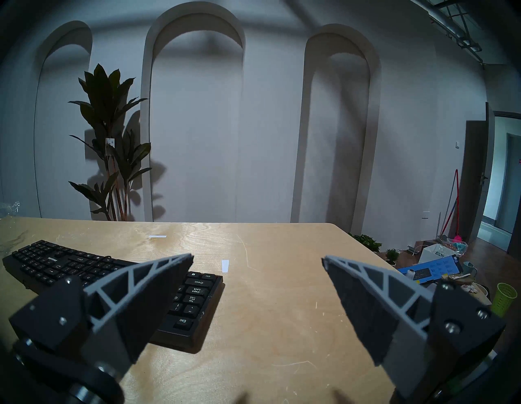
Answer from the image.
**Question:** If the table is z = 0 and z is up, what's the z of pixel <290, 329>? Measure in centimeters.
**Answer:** Its height is 0.0 cm.

